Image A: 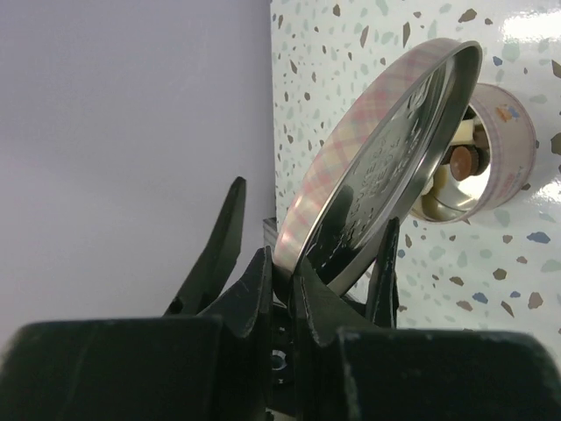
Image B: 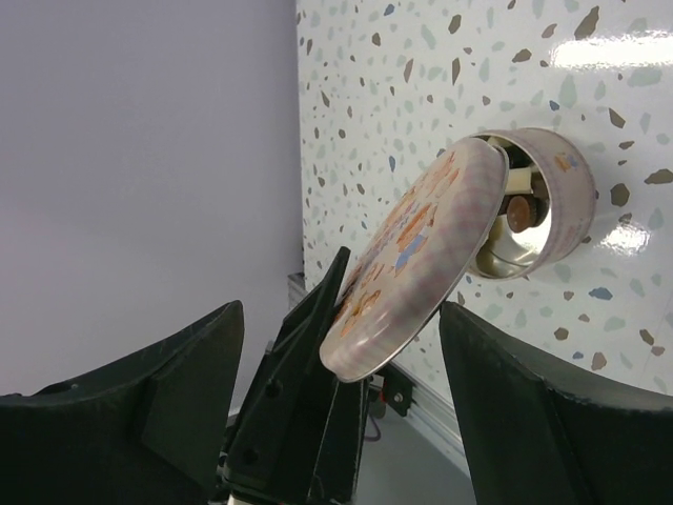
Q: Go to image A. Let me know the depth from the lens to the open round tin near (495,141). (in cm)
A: 28.3 centimeters from the camera.
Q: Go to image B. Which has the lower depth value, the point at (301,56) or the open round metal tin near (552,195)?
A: It's the open round metal tin near (552,195).
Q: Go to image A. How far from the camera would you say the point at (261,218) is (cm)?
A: Roughly 88.7 centimeters.
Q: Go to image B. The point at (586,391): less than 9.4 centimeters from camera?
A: Yep.
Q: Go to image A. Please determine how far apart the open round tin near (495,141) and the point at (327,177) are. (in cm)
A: They're about 24.6 centimeters apart.
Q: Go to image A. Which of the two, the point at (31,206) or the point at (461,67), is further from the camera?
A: Probably the point at (31,206).
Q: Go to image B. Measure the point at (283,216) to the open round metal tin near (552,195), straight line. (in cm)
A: About 60.0 centimeters.
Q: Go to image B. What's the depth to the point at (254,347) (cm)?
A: The camera is 91.6 centimeters from the point at (254,347).
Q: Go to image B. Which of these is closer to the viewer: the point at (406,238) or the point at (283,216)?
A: The point at (406,238) is closer.
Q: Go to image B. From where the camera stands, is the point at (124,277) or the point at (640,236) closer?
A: The point at (640,236) is closer to the camera.
